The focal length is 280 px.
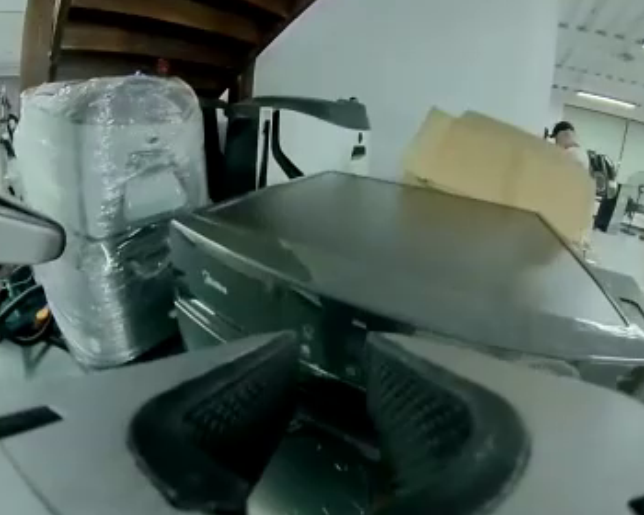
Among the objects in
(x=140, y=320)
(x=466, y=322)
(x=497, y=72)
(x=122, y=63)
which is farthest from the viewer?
(x=122, y=63)

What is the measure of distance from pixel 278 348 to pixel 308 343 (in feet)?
0.62

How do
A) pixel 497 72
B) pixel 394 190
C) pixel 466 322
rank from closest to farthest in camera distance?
pixel 466 322, pixel 394 190, pixel 497 72

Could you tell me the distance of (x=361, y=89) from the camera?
127.5cm

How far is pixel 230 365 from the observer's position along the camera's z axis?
0.08m

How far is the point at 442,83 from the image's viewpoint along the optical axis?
1.09 meters

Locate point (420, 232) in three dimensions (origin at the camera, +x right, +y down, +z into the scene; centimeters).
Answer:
(14.8, -3.4, 40.4)

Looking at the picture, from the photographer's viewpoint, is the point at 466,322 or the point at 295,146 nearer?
the point at 466,322

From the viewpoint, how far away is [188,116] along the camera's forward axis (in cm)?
73.4

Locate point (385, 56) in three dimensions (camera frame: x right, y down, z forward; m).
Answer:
(0.320, -1.007, 1.141)

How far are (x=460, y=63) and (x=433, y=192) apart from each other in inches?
35.79

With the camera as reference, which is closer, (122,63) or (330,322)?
(330,322)

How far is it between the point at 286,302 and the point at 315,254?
68mm

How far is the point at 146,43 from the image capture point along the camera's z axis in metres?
1.09

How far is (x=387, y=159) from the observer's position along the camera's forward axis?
4.495 feet

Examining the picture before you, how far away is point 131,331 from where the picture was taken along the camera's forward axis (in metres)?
0.80

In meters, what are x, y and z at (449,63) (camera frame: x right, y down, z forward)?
(0.618, -0.905, 1.034)

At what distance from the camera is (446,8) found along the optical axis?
0.91 m

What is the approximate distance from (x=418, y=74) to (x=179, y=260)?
134.6 centimetres

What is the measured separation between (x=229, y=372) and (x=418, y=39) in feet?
5.00

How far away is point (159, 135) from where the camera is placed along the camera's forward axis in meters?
0.67

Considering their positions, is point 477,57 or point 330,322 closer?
point 330,322

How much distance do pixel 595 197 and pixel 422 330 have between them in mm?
782
